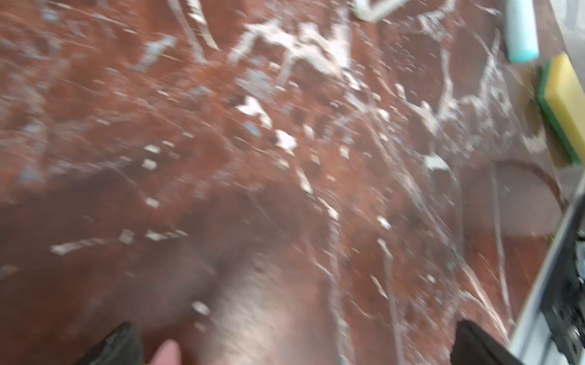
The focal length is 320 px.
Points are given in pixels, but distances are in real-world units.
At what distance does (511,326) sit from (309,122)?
0.240m

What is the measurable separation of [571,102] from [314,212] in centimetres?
37.9

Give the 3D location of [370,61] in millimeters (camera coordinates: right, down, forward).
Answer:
(53, -77, 212)

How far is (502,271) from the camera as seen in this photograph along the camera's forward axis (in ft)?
0.894

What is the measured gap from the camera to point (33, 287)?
10.9 centimetres

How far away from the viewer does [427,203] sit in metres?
0.228

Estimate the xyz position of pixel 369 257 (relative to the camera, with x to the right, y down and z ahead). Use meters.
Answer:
(0.046, 0.041, 0.192)

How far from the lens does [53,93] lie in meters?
0.116

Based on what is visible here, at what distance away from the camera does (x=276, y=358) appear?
0.504 feet

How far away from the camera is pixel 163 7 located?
0.140 m

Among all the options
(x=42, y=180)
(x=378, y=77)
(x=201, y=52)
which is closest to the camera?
(x=42, y=180)

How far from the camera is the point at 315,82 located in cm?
18.4

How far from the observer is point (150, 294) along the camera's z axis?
0.128 metres

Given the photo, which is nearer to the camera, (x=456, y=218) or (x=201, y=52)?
(x=201, y=52)

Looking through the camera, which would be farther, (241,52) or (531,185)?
(531,185)

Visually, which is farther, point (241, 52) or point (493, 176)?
point (493, 176)

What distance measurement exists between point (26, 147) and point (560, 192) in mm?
474

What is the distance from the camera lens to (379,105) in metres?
0.212

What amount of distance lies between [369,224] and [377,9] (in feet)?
0.418

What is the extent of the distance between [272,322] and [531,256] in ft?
0.917

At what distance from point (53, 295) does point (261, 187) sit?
8.7cm

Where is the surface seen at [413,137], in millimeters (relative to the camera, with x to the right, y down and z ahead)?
(88, -31, 229)

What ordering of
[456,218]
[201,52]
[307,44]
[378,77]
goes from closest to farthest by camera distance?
1. [201,52]
2. [307,44]
3. [378,77]
4. [456,218]
